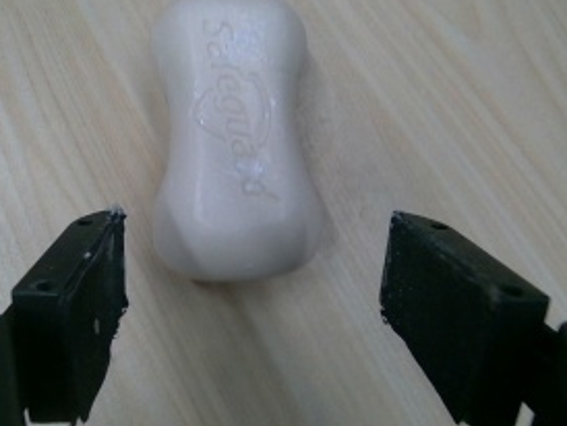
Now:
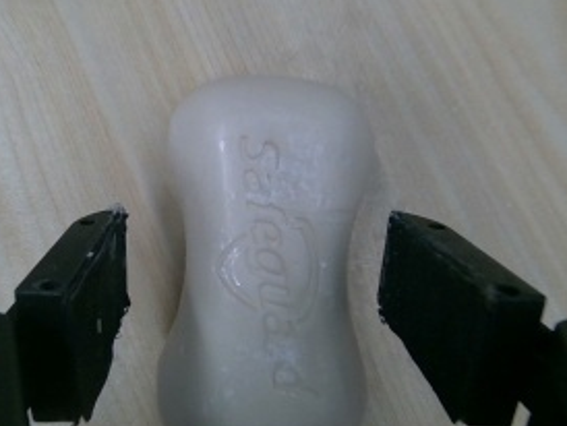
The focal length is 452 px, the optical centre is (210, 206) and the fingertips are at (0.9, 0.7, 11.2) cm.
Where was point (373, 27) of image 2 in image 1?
out of view
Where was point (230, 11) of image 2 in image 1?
out of view
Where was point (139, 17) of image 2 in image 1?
out of view
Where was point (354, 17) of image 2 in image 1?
out of view
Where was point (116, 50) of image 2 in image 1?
out of view
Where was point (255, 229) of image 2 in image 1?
[219, 83]
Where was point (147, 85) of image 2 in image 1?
[131, 20]
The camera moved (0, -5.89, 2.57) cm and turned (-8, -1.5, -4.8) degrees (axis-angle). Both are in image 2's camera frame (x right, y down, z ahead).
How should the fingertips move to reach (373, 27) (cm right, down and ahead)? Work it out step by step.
Match in image 1: out of view, so can't triangulate
Depth by eye ≈ 13.5 cm
Right of the camera = (x - centre x) × depth / focal length = (373 - 210) × 13.5 / 452 = 4.9 cm
Down from the camera = (y - centre y) × depth / focal length = (27 - 206) × 13.5 / 452 = -5.3 cm
From the fingertips = (right, down, depth) - fingertips = (4.9, -5.3, 13.5) - (0.9, 0.7, 11.2) = (4.0, -6.0, 2.3) cm
Is that point where the fingertips would close? no
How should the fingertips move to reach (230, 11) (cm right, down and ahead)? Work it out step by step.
Match in image 1: out of view, so can't triangulate
Depth by eye ≈ 13.3 cm
Right of the camera = (x - centre x) × depth / focal length = (230 - 210) × 13.3 / 452 = 0.6 cm
Down from the camera = (y - centre y) × depth / focal length = (11 - 206) × 13.3 / 452 = -5.7 cm
From the fingertips = (right, down, depth) - fingertips = (0.6, -5.7, 13.3) - (0.9, 0.7, 11.2) = (-0.3, -6.4, 2.1) cm
Is that point where the fingertips would close? no
